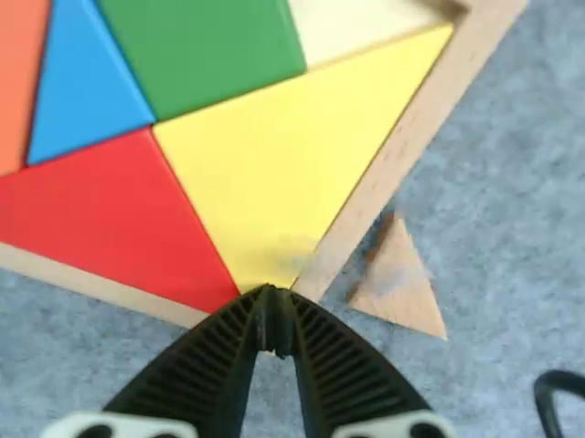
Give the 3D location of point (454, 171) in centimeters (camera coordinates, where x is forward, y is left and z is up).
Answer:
(11.0, -4.0, 1.3)

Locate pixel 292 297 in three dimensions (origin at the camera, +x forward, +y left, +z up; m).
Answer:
(0.116, 0.003, -0.022)

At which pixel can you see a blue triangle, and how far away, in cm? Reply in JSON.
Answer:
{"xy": [83, 82], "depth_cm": 8.9}

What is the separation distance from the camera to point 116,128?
0.09m

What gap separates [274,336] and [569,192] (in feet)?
0.29

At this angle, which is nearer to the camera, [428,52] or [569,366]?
[428,52]

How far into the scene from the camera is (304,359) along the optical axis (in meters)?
0.09

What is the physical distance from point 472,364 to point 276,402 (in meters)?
0.07

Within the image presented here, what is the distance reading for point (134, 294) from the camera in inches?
4.77

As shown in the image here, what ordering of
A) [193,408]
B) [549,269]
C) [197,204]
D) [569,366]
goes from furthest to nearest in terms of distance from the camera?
[569,366] → [549,269] → [197,204] → [193,408]

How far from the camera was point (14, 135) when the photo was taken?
95 mm

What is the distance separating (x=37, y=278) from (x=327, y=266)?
0.08 m

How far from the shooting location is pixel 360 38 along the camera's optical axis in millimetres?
91

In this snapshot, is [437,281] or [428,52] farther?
[437,281]

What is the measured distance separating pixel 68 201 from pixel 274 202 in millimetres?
52

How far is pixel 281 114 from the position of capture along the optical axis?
9.2 cm

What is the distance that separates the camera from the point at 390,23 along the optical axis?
3.50 inches

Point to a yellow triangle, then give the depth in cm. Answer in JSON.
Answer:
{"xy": [284, 174], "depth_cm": 10.0}

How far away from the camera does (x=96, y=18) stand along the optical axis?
0.08 metres
